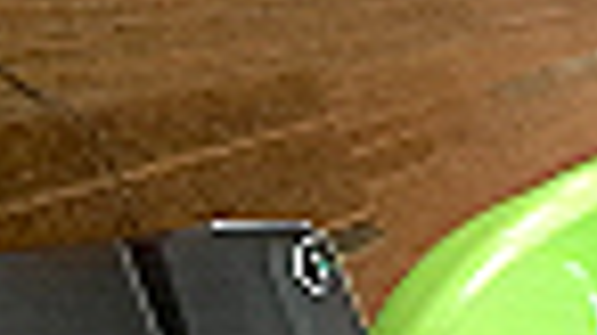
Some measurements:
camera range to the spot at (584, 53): 92 inches
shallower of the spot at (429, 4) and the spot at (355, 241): the spot at (355, 241)
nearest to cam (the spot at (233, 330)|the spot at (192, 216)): the spot at (233, 330)
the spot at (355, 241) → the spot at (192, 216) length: 14 inches
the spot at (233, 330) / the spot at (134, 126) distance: 18 inches
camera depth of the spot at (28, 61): 38 inches
